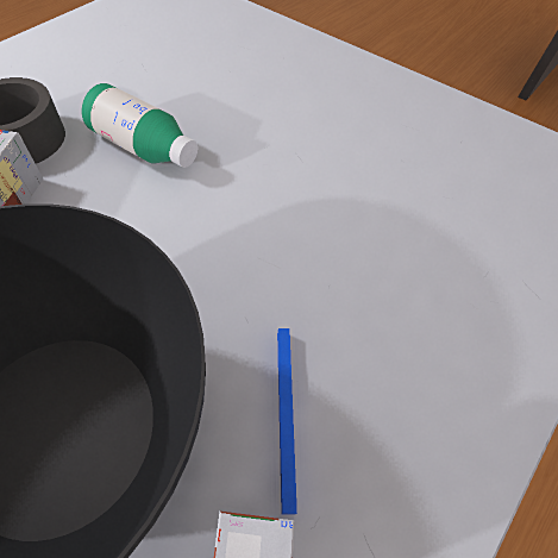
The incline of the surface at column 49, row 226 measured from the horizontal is 81 deg.
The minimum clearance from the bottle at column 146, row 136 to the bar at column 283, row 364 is 20.6 centimetres.
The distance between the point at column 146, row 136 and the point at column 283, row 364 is 26.8 centimetres.
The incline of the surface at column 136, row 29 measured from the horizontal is 0 deg.
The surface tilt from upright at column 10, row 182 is 0 deg.
